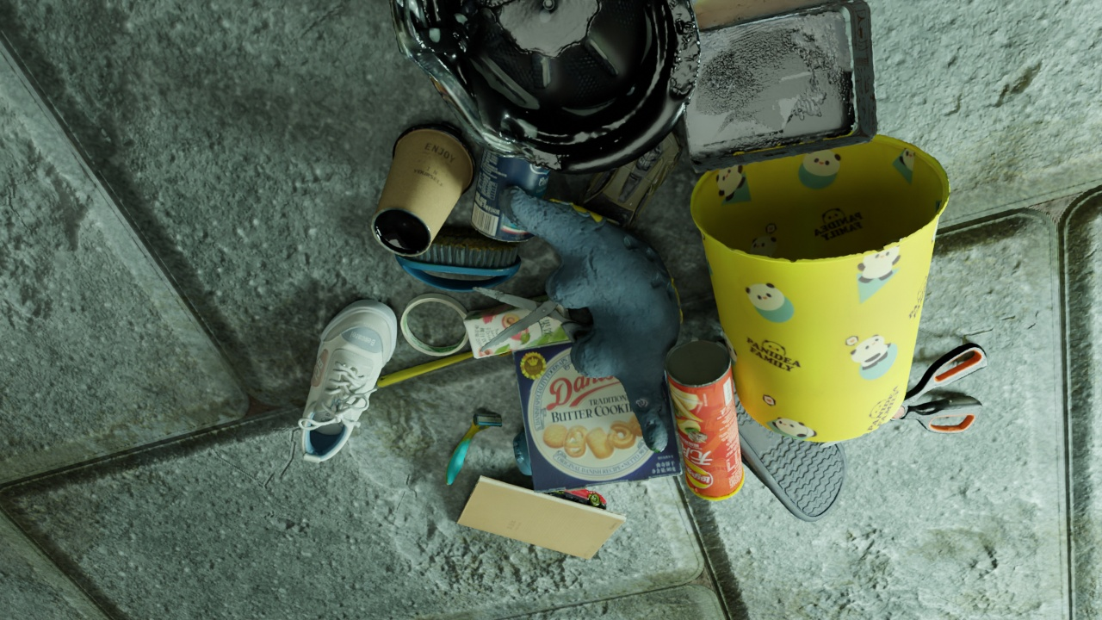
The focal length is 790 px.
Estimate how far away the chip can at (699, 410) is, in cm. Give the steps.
Edges: (694, 340), (715, 500)
Physical span across the view ≈ 18.2 cm
Span in the image = sqrt((715 - 694)^2 + (500 - 340)^2) = 161 px
Distance = focal length * physical span / span in the image = 790 * 18.2 / 161 = 89.3 cm
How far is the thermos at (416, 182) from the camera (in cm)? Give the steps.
Edges: (444, 123), (405, 256)
Physical span across the view ≈ 14.3 cm
Span in the image = sqrt((444 - 405)^2 + (256 - 123)^2) = 139 px
Distance = focal length * physical span / span in the image = 790 * 14.3 / 139 = 81.3 cm
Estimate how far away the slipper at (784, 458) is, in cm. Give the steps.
Edges: (738, 434), (843, 483)
Physical span across the view ≈ 14.6 cm
Span in the image = sqrt((843 - 738)^2 + (483 - 434)^2) = 116 px
Distance = focal length * physical span / span in the image = 790 * 14.6 / 116 = 99.4 cm
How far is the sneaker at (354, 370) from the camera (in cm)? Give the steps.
Edges: (379, 301), (305, 460)
Physical span across the view ≈ 21.9 cm
Span in the image = sqrt((379 - 305)^2 + (460 - 301)^2) = 175 px
Distance = focal length * physical span / span in the image = 790 * 21.9 / 175 = 98.9 cm
